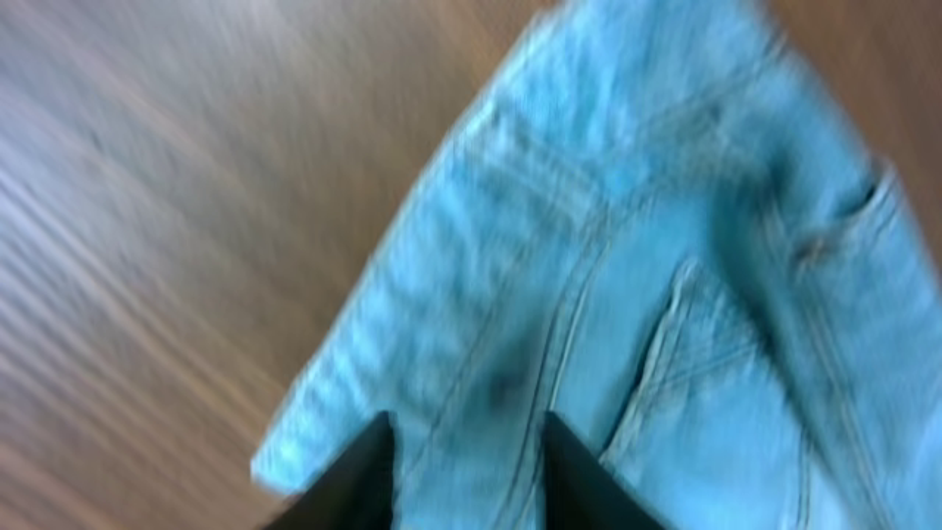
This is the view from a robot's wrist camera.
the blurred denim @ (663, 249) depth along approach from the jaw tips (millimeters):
101
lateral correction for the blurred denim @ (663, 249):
right
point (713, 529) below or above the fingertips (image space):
below
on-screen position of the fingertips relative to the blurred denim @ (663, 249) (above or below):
below
